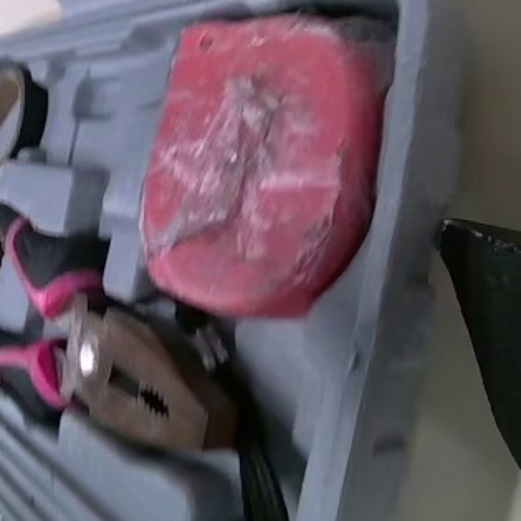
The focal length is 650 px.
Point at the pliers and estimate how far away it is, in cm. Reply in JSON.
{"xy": [129, 401], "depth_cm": 14.0}
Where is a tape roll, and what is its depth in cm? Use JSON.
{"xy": [0, 113], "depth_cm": 23.5}
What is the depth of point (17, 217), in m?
0.196
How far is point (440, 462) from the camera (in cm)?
9.7
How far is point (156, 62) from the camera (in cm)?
16.6
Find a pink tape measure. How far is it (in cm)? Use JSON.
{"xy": [253, 159], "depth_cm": 11.6}
